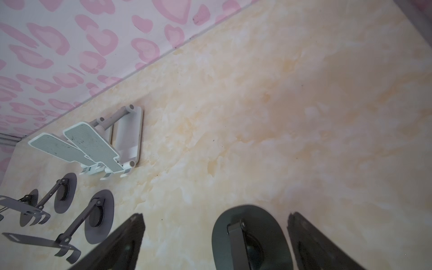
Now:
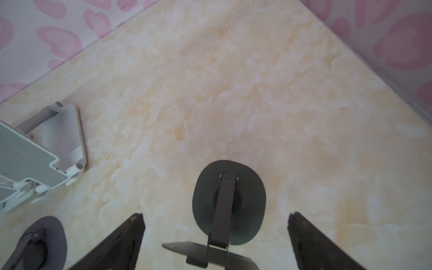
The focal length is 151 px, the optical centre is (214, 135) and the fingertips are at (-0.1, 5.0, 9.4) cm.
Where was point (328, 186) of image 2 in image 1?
out of view
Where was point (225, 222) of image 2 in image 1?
out of view
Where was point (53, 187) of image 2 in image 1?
[114, 172]
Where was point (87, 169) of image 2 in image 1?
[137, 166]
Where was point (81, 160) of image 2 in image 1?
[135, 158]
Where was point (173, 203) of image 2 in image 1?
[188, 233]
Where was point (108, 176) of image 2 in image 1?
[149, 179]
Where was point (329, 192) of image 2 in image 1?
out of view
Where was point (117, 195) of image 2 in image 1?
[151, 199]
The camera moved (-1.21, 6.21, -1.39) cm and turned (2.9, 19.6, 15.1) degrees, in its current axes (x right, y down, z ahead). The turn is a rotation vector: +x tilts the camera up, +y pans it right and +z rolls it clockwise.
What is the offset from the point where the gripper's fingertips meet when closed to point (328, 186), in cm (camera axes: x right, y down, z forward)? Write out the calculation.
In image 1: out of view, so can't triangulate
Estimated depth ~ 15.9 cm
Right of the camera ~ 12.0 cm
Down from the camera ~ 5.0 cm
Offset = (right, down, depth) - fingertips = (12.0, 5.0, 15.9) - (-0.1, 5.0, 9.4) = (12.1, 0.0, 6.5) cm
Between the fingers? no
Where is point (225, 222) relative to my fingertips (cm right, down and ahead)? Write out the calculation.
In image 1: out of view, so can't triangulate
Estimated depth ~ 11.7 cm
Right of the camera ~ 0.8 cm
Down from the camera ~ 6.3 cm
Offset = (right, down, depth) - fingertips = (0.8, 6.3, 11.7) - (-0.1, 5.0, 9.4) = (0.9, 1.3, 2.3) cm
Between the fingers? no
